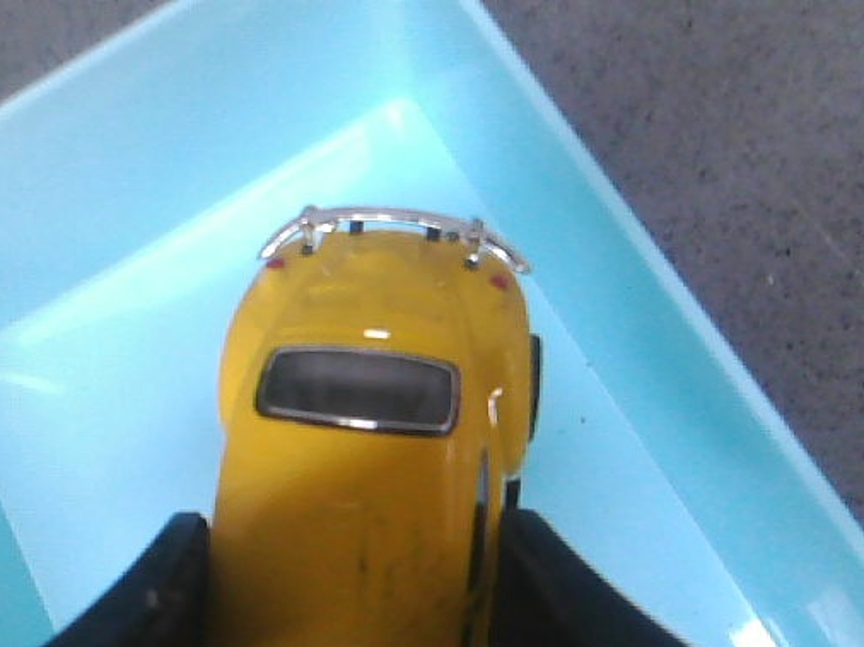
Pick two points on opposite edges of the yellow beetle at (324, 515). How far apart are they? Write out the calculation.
Actual size ≈ 3.6 cm
Edge pixels: (215, 508), (500, 527)
Size in the image = √((500 − 215)² + (527 − 508)²) = 286 px
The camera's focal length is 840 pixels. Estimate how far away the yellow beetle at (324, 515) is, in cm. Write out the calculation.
Depth = focal length × actual size ÷ size in the image = 840 × 3.6 ÷ 286 = 10.6 cm
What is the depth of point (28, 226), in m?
0.277
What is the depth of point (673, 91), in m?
0.306
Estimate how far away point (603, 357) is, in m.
0.275
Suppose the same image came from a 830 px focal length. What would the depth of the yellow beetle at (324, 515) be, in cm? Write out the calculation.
Depth = focal length × actual size ÷ size in the image = 830 × 3.6 ÷ 286 = 10.4 cm
